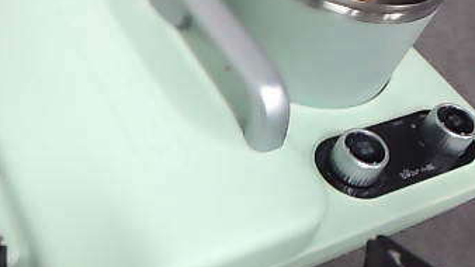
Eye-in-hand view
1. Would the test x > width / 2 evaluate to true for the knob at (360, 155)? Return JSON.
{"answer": "yes"}
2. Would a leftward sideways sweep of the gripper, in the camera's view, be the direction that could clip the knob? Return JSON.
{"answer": "no"}
